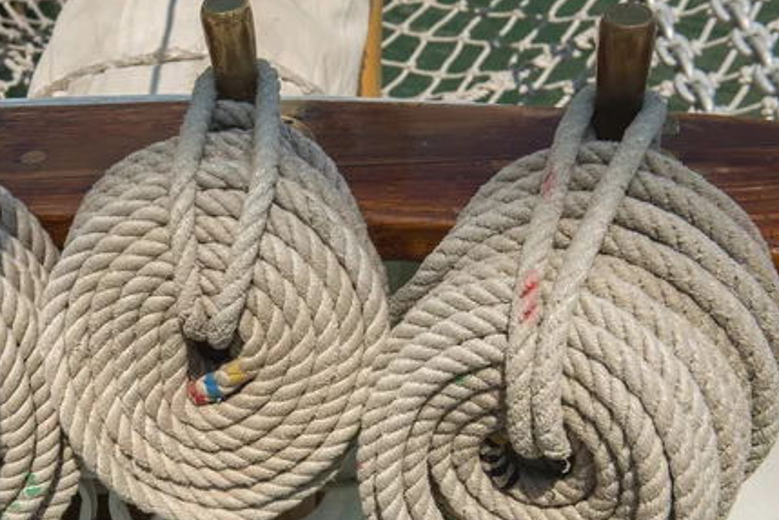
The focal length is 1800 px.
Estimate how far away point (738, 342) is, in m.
1.435
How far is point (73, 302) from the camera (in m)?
1.487
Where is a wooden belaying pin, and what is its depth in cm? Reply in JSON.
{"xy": [623, 68], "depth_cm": 145.9}
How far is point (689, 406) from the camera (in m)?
1.392
